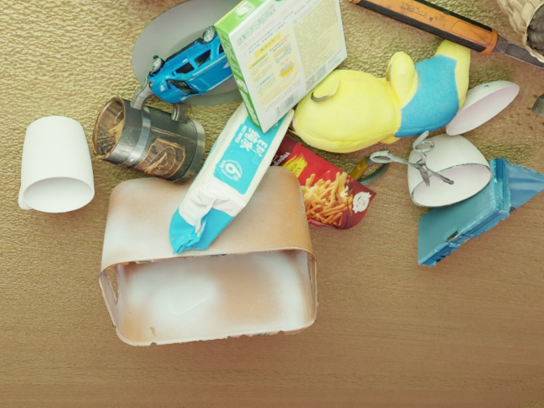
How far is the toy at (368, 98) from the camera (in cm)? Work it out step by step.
Edges: (291, 128), (468, 76)
True size ≈ 22.0 cm
Apparent size = √((468 − 291)² + (128 − 76)²) = 184 px
Focal length ≈ 740 px
Depth = focal length × true size ÷ apparent size = 740 × 22.0 ÷ 184 = 88.5 cm
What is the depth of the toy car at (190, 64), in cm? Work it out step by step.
Edges: (154, 95), (222, 45)
True size ≈ 8.8 cm
Apparent size = √((222 − 154)² + (95 − 45)²) = 84 px
Depth = focal length × true size ÷ apparent size = 740 × 8.8 ÷ 84 = 77.5 cm
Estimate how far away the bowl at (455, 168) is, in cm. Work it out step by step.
Edges: (406, 172), (491, 173)
True size ≈ 12.1 cm
Apparent size = √((491 − 406)² + (173 − 172)²) = 85 px
Depth = focal length × true size ÷ apparent size = 740 × 12.1 ÷ 85 = 105.3 cm
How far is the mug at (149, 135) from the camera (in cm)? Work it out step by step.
Edges: (96, 120), (204, 151)
True size ≈ 13.0 cm
Apparent size = √((204 − 96)² + (151 − 120)²) = 112 px
Depth = focal length × true size ÷ apparent size = 740 × 13.0 ÷ 112 = 85.9 cm
